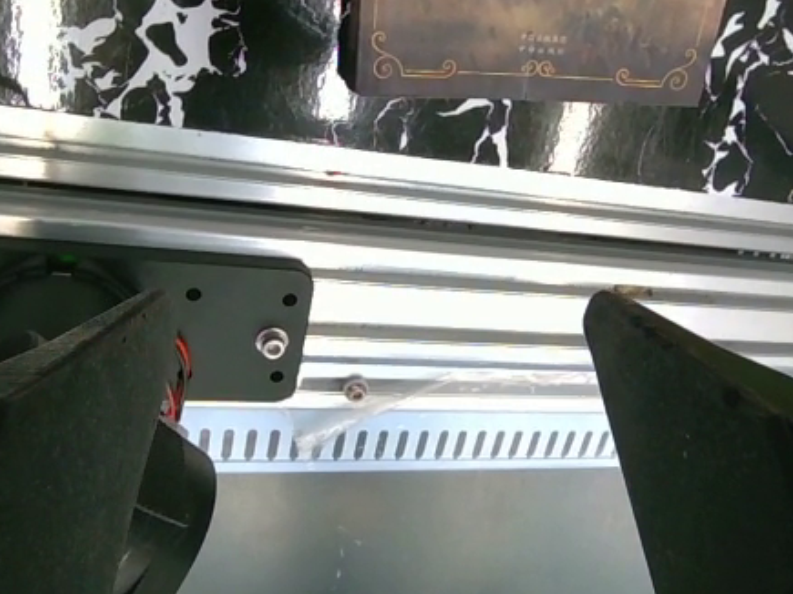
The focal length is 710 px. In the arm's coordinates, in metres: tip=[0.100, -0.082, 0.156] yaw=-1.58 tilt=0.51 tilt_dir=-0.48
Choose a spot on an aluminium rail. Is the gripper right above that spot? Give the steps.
Aluminium rail: at (538, 294)
Spot straight below the gripper: (297, 115)
Error right in the picture ~ 0.114 m
Error up in the picture ~ -0.097 m
Picture right, in the arm's axes = (cos(yaw), sin(yaw)) = (cos(-1.58), sin(-1.58)) = (-0.009, -1.000)
Picture up, in the arm's axes = (-sin(yaw), cos(yaw)) = (1.000, -0.009)
Move = error right * picture right + error up * picture up = 0.114 * (-0.009, -1.000) + (-0.097) * (1.000, -0.009) = (-0.098, -0.113) m
Goal = tip + move = (0.100, -0.082) + (-0.098, -0.113) = (0.002, -0.195) m
Distance to move = sqrt((-0.098)**2 + (-0.113)**2) = 0.150 m
Lined up (within 0.02 m)? 0.150 >= 0.02, so no
